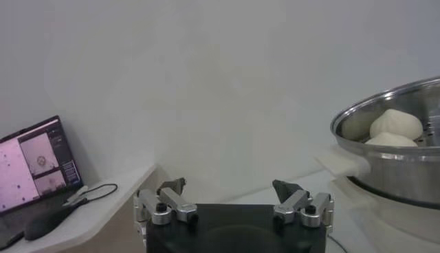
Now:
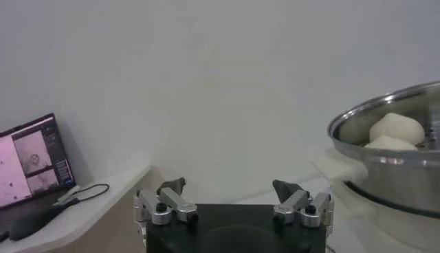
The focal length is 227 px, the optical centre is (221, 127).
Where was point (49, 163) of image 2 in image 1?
[56, 165]
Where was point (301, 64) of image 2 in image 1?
[301, 62]
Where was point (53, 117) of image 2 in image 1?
[58, 120]
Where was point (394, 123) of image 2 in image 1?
[393, 119]
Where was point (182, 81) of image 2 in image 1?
[185, 81]
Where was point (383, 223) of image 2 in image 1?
[385, 215]
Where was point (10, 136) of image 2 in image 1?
[16, 139]
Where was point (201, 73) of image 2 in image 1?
[203, 73]
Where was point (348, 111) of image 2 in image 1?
[349, 108]
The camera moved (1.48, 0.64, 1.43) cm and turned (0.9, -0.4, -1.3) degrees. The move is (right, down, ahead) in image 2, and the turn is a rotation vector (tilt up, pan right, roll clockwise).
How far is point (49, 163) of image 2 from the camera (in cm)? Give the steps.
Same point in image 1: (56, 165)
Lens distortion: small
Without the rotation = (56, 165) rotated by (-0.9, 0.4, 1.3) degrees = (57, 165)
Parallax in x = 57 - 49 = 8 px, too small to triangulate
Depth ≈ 71.6 cm
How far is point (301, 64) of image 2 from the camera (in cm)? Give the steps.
Same point in image 1: (301, 62)
Lens distortion: small
Without the rotation = (301, 62) rotated by (-0.9, 0.4, 1.3) degrees = (304, 68)
Parallax in y = 68 - 64 = 4 px, too small to triangulate
Depth ≈ 62.2 cm
